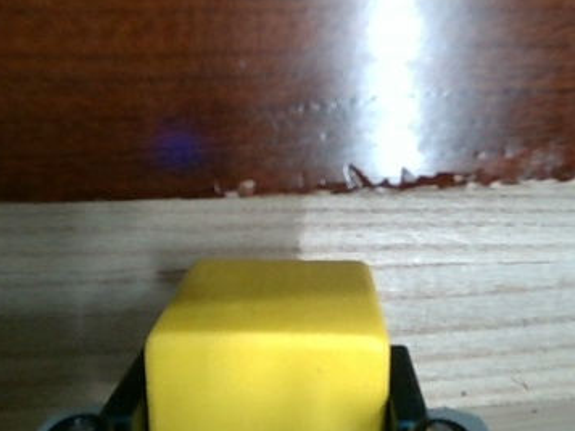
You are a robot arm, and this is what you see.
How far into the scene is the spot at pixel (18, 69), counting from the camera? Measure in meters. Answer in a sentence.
The camera sees the spot at pixel (18, 69) at a depth of 0.115 meters.
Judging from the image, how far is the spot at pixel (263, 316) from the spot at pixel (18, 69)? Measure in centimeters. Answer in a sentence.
Measured point to point, the spot at pixel (263, 316) and the spot at pixel (18, 69) are 7.0 centimeters apart.
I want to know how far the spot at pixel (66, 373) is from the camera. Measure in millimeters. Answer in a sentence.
Relative to the camera, the spot at pixel (66, 373) sits at a depth of 214 millimeters.
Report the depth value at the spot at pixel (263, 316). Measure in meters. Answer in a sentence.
Seen from the camera, the spot at pixel (263, 316) lies at a depth of 0.139 meters.
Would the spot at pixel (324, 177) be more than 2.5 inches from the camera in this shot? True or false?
true
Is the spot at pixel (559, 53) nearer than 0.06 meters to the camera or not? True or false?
false
